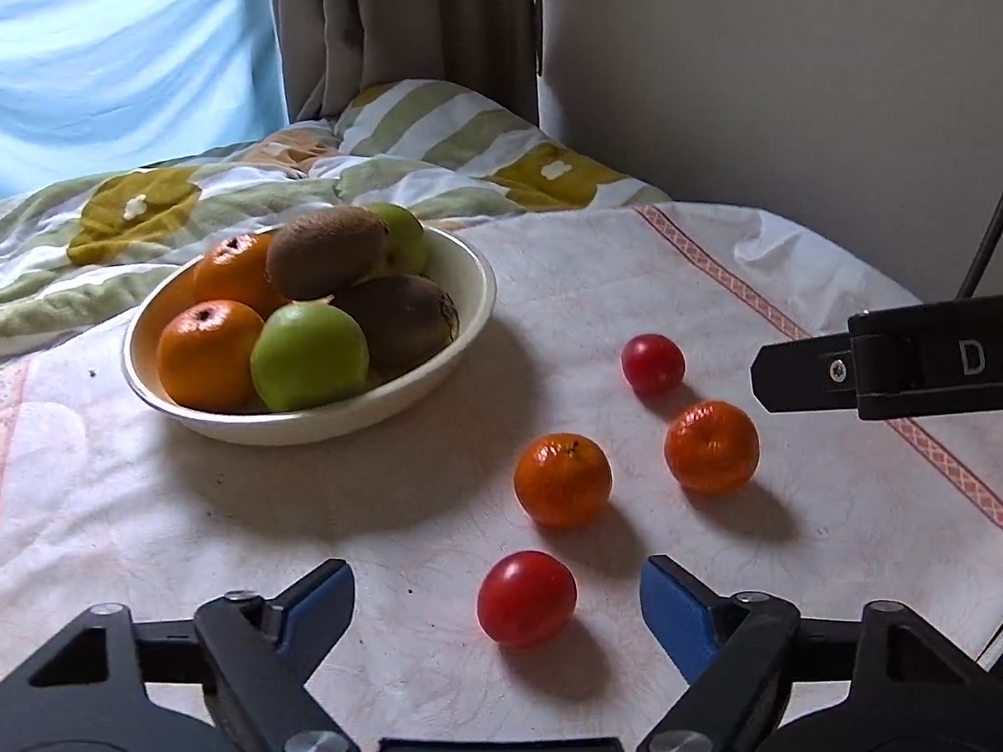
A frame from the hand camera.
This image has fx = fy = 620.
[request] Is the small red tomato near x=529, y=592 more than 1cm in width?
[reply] Yes
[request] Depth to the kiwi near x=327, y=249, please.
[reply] 28.1cm
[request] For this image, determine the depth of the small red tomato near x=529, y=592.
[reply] 19.1cm
